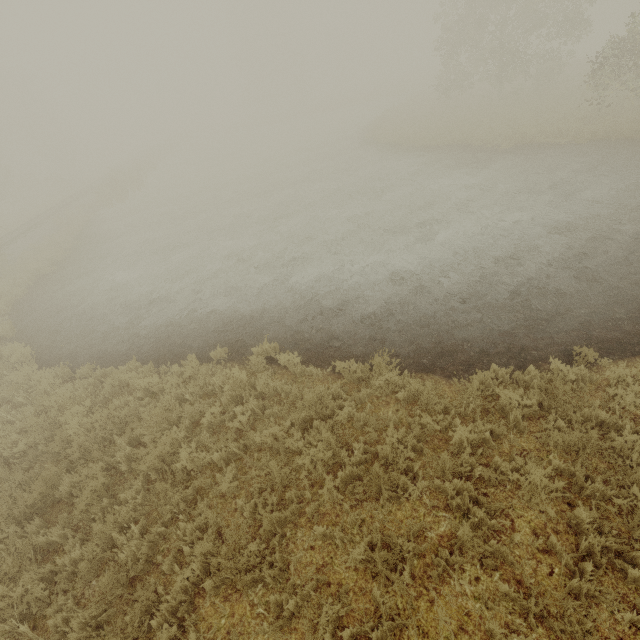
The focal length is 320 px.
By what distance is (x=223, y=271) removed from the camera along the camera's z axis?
12.2m

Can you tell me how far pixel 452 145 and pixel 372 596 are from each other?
21.4m

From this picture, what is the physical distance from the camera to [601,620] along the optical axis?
3320 millimetres

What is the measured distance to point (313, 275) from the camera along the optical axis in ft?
34.4

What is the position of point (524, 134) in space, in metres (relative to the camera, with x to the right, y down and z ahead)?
(10.21, -9.26, 15.98)

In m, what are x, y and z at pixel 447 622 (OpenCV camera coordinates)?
(1.31, 3.10, 3.28)

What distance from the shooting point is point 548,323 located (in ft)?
21.8

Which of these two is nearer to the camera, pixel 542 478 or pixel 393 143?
pixel 542 478

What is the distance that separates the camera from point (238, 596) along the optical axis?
13.6 feet

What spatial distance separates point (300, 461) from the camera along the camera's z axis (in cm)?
483

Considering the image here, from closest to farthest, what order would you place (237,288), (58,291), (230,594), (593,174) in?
(230,594) < (237,288) < (593,174) < (58,291)

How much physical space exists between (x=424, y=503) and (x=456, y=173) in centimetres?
1501

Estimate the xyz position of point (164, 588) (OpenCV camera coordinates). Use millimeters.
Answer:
(-2120, 3661, 4363)

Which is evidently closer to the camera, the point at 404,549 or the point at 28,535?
the point at 404,549

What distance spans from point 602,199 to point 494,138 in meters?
9.63

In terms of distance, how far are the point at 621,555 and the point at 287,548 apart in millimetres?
4012

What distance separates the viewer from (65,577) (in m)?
4.65

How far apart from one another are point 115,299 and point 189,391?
766cm

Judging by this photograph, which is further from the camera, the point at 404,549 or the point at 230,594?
the point at 230,594

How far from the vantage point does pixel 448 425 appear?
5.19 m

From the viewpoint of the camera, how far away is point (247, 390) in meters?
6.53

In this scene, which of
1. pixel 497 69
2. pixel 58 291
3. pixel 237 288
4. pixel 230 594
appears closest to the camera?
pixel 230 594
